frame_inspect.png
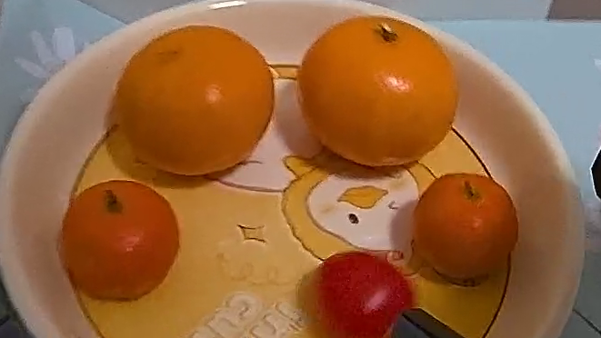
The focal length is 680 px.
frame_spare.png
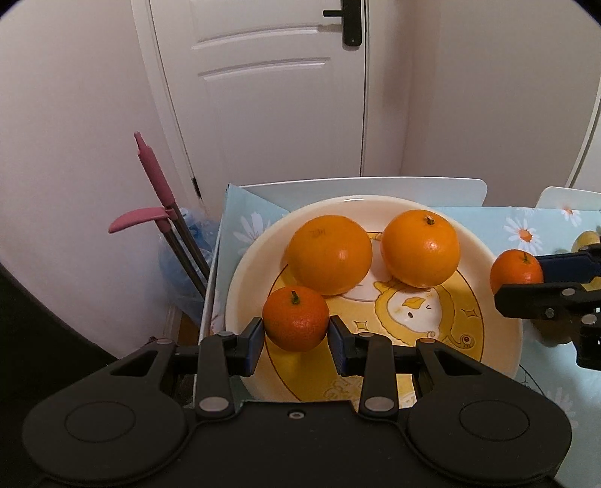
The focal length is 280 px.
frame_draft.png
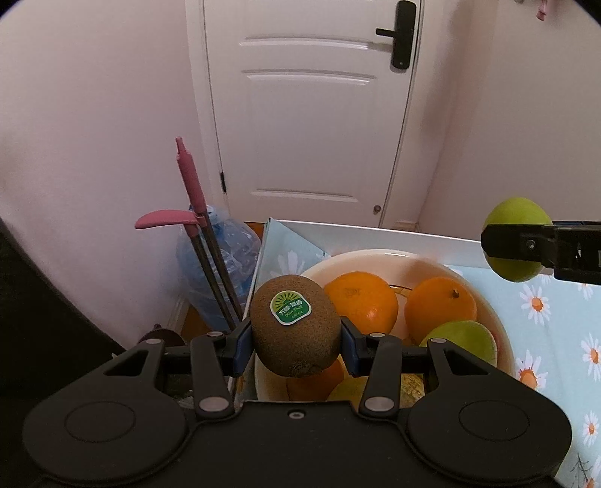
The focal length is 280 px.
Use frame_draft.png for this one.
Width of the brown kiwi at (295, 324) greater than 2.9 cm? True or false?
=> True.
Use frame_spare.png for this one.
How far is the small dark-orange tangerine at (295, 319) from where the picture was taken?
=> 14.0 cm.
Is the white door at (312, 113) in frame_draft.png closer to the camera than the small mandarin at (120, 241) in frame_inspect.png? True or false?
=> False.
